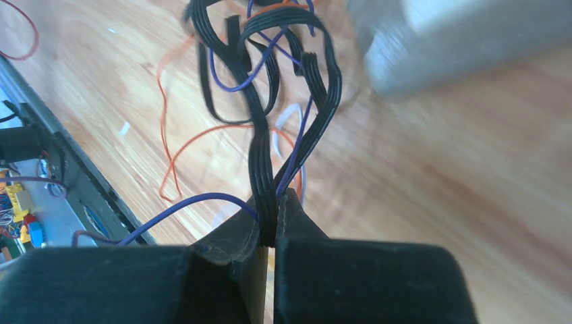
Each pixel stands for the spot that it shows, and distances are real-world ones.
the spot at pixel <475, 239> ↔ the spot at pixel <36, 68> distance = 661 mm
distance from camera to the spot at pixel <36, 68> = 496 mm
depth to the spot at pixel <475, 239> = 135 mm
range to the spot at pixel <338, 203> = 179 mm
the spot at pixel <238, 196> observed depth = 237 mm
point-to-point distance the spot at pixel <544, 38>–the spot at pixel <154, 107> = 288 mm
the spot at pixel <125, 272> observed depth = 32 mm
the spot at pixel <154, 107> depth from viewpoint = 286 mm
